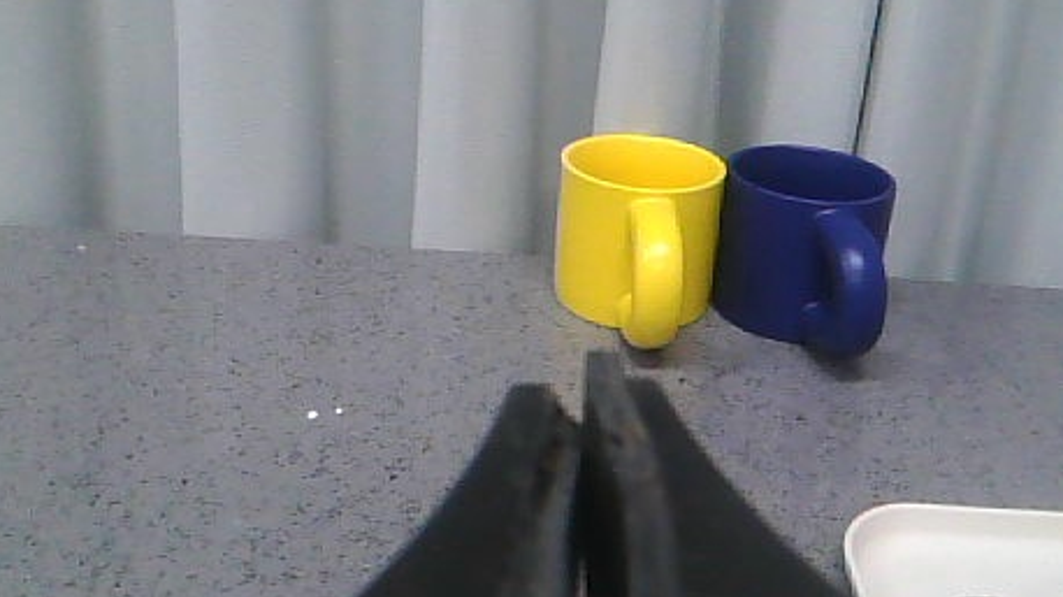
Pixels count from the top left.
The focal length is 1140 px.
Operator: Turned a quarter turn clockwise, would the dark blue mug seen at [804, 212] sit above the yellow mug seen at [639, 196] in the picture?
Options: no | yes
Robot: no
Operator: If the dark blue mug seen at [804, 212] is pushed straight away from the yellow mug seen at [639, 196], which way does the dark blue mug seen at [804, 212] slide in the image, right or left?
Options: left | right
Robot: right
